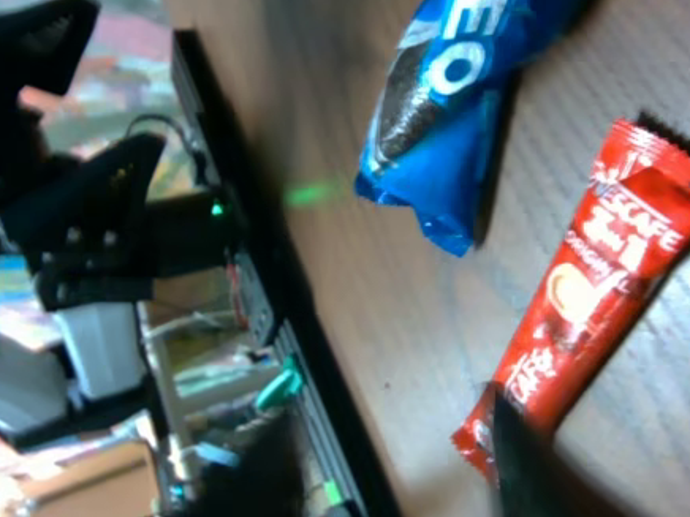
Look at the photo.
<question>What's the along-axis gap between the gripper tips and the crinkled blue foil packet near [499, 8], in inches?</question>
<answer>Roughly 2.8 in ahead of the tips.</answer>
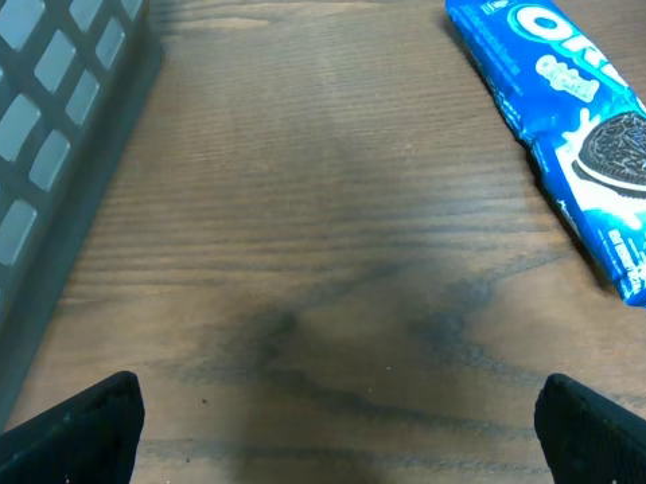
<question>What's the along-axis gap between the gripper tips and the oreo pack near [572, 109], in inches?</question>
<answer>Roughly 5.2 in ahead of the tips.</answer>
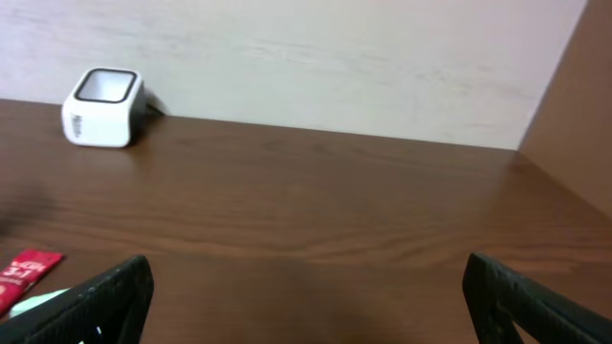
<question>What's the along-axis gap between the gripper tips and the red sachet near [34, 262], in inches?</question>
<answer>Roughly 5.5 in ahead of the tips.</answer>
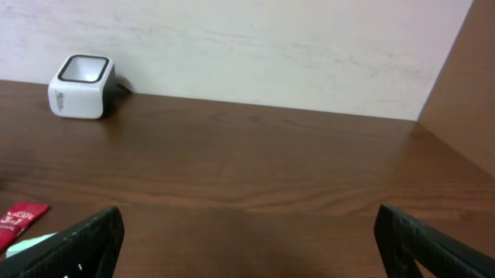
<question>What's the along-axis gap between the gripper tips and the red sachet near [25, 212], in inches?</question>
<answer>Roughly 5.4 in ahead of the tips.</answer>
